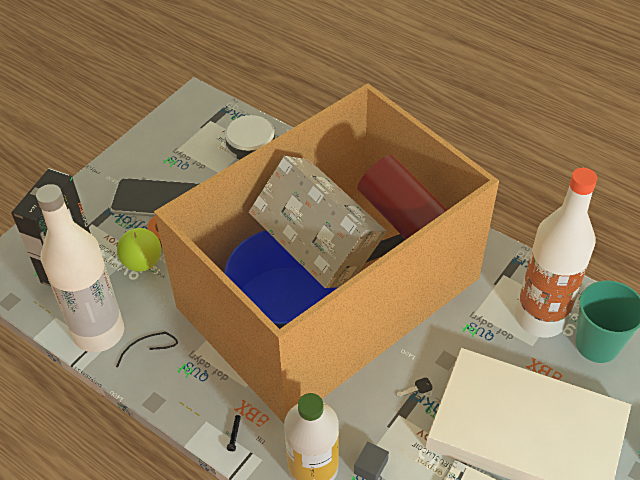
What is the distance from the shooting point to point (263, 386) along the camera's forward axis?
122.8 centimetres

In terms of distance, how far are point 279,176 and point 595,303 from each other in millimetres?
482

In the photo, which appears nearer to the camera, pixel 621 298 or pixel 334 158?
pixel 621 298

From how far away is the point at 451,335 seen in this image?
133.2 centimetres

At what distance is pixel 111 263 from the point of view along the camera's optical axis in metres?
1.423

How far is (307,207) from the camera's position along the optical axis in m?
1.238

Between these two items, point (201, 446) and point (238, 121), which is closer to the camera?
point (201, 446)

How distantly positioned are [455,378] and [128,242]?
522 mm

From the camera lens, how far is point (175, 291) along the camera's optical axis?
1325 mm

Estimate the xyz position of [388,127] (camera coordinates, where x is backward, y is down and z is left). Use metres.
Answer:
(-1.355, -0.167, -0.101)

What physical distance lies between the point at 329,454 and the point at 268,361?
0.451 ft

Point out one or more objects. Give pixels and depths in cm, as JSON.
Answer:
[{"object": "bottle", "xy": [78, 276], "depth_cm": 118.5}, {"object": "mug", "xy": [399, 196], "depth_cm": 122.2}]

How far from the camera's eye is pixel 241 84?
2.877m

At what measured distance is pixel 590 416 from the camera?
3.963ft

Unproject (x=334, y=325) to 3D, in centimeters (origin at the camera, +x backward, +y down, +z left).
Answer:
(-115.3, 10.8, -1.8)

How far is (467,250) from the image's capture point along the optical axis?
1298 mm

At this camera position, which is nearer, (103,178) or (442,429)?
(442,429)

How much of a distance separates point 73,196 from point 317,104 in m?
1.562
